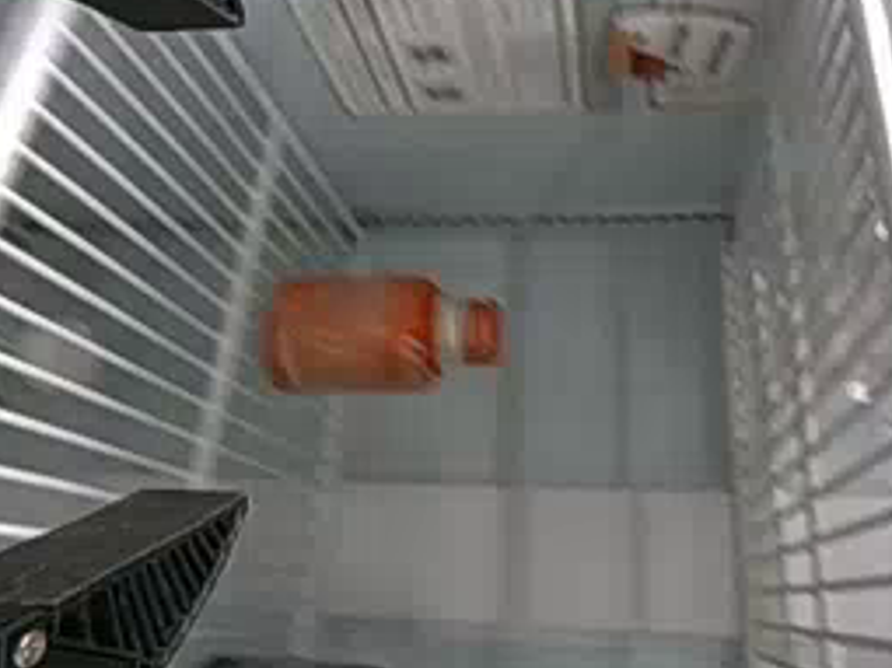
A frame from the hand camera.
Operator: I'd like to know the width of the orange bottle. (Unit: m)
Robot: My estimate is 0.061 metres.
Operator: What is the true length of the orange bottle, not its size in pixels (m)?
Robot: It's 0.125 metres long.
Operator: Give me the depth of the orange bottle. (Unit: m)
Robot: The depth is 0.402 metres.
